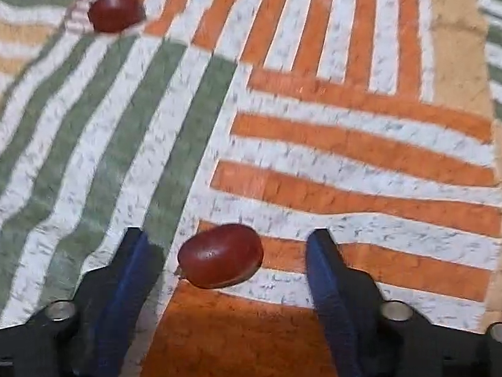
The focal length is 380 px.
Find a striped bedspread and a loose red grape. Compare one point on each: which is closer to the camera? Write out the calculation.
Striped bedspread: at (359, 133), depth ≈ 14.5 cm
Loose red grape: at (221, 254), depth ≈ 11.6 cm
Depths: 11.6 < 14.5
Closer: loose red grape
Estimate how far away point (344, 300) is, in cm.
8.4
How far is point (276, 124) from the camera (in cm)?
15.0
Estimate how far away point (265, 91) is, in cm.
15.8
